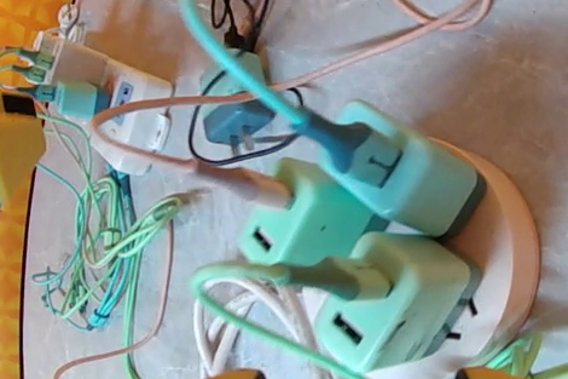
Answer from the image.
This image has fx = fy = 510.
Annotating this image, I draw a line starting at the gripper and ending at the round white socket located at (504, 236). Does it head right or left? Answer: right
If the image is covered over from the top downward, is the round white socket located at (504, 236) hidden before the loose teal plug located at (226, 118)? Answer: no
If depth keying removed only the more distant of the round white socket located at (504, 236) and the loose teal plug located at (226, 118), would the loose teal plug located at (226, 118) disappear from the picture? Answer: yes
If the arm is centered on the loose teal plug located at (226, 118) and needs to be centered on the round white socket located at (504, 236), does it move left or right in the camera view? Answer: right
